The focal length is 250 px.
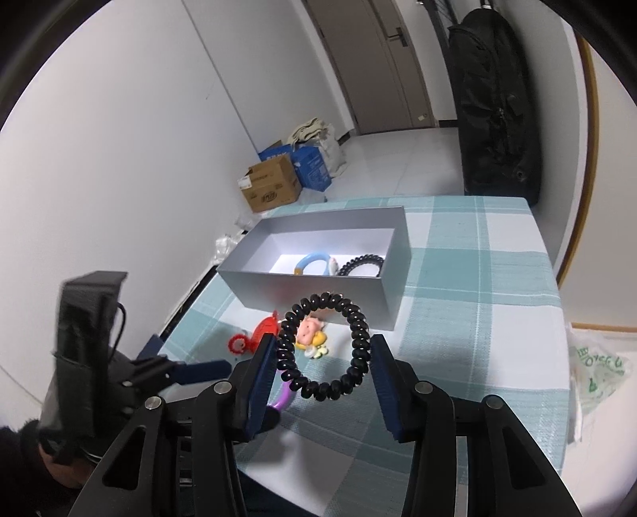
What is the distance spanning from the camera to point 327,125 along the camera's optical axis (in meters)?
1.460

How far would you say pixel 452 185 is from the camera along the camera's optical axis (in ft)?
3.637

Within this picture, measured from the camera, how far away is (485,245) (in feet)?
0.735

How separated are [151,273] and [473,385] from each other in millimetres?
1151

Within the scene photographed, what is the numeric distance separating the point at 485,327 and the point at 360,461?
140 millimetres

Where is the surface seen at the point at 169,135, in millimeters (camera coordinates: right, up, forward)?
(-720, 658, 836)

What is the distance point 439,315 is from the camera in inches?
7.54

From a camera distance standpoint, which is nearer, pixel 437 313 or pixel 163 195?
pixel 437 313

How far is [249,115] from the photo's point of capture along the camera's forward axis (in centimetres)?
122.5

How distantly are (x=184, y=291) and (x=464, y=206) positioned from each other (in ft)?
3.811

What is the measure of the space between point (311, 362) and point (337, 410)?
5.2cm

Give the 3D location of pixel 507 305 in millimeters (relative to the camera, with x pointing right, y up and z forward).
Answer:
(158, -25, 167)

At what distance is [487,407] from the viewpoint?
0.194 feet

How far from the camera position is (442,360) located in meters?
0.162

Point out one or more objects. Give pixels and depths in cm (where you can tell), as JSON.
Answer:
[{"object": "black beaded bracelet", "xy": [325, 346]}, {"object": "black bag", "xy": [494, 100], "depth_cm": 25.0}, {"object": "plastic bag", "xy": [597, 366]}, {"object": "light blue bangle", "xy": [315, 257]}, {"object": "black coil bracelet", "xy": [364, 265]}, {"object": "box", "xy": [345, 286], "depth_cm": 17.9}]

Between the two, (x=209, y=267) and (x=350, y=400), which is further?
(x=209, y=267)

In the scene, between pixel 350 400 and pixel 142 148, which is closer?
pixel 350 400

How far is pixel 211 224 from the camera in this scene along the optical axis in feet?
3.732
